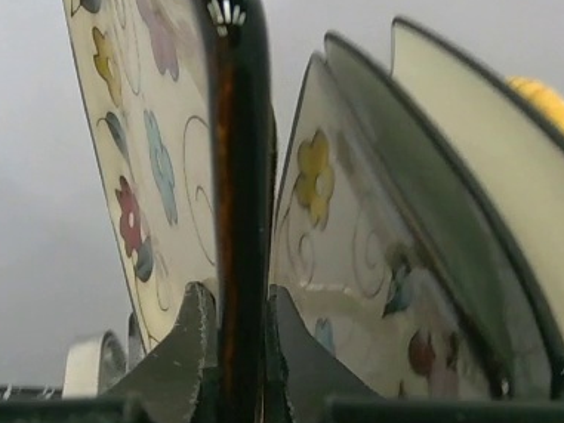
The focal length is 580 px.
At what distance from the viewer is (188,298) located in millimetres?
131

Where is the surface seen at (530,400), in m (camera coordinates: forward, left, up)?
(0.133, -0.056, -0.043)

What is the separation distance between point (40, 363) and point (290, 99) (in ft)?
1.783

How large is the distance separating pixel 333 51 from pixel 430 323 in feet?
0.500

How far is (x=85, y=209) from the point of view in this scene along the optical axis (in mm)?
587

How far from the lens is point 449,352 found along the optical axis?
0.536 ft

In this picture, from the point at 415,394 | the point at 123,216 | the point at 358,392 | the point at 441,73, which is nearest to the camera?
the point at 358,392

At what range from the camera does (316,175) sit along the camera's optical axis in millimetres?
301

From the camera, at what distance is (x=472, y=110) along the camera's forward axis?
0.232m

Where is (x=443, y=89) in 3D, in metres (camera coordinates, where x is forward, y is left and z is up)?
(0.251, -0.068, 0.052)

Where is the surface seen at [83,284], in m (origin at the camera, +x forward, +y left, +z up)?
(0.664, 0.232, -0.086)

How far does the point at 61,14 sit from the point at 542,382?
1.485 ft

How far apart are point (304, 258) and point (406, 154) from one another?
12.5 centimetres

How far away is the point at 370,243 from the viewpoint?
0.231 metres

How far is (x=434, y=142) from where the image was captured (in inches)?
7.97

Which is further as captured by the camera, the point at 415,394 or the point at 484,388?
the point at 415,394

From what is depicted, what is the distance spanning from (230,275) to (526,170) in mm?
140

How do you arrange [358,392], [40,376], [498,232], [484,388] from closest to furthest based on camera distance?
[358,392] < [484,388] < [498,232] < [40,376]

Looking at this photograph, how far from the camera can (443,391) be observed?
0.560 ft

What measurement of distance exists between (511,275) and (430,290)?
0.026 meters

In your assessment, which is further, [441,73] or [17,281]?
[17,281]

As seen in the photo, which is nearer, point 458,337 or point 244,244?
point 244,244

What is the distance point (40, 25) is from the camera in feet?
1.539
